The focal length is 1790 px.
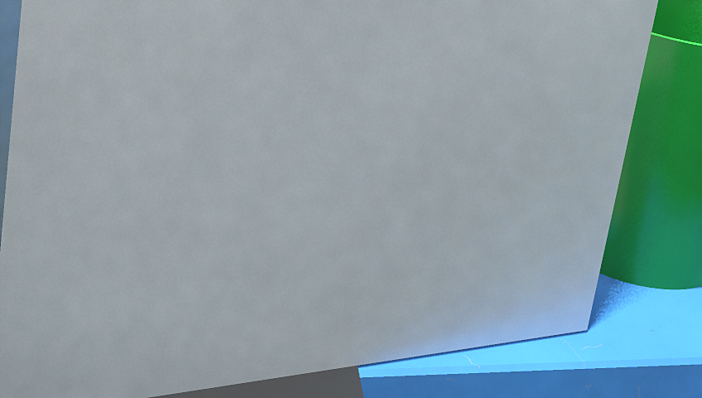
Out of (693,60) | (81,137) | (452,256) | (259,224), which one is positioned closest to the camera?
(81,137)

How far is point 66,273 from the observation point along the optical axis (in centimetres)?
54.6

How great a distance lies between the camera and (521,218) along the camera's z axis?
0.643 m

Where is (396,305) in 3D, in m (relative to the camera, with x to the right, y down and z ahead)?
(0.016, 0.037, 0.626)

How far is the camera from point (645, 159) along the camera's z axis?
0.714 metres

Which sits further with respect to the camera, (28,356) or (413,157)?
(413,157)

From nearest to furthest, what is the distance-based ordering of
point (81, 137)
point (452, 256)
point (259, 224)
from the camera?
point (81, 137)
point (259, 224)
point (452, 256)

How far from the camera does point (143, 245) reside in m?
0.557

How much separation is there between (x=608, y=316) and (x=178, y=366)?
0.652ft

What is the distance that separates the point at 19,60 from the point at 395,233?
159 millimetres

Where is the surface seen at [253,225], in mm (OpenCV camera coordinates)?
(-31, 9, 578)

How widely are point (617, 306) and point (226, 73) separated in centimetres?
23.4

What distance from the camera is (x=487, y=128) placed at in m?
0.617

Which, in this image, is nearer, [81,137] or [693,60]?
[81,137]

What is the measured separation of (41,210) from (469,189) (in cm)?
16.2

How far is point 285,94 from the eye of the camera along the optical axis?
0.565 m

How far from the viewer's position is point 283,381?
0.607m

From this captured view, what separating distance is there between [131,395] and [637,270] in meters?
0.249

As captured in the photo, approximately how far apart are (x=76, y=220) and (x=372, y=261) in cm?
11.6

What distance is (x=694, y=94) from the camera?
2.288 ft

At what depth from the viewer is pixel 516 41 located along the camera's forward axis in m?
0.610

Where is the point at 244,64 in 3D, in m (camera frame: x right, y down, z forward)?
(-0.033, -0.042, 0.552)

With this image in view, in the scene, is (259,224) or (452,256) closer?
(259,224)
